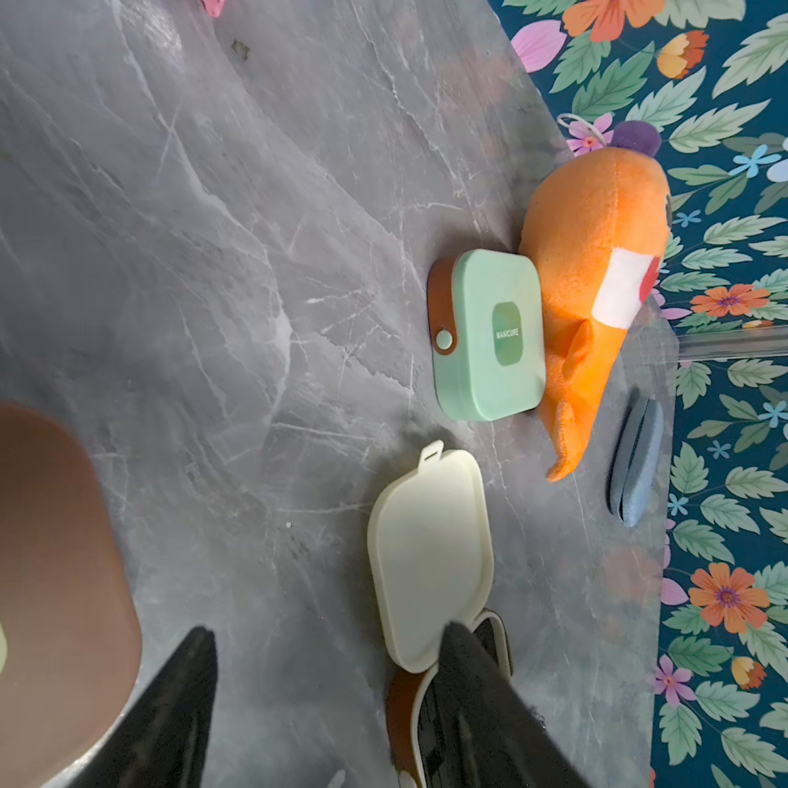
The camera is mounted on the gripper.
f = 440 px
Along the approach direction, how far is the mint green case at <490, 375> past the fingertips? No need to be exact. 20 cm
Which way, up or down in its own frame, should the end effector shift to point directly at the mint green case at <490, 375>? Down
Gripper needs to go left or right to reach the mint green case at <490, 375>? Right
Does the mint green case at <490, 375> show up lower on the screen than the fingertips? No
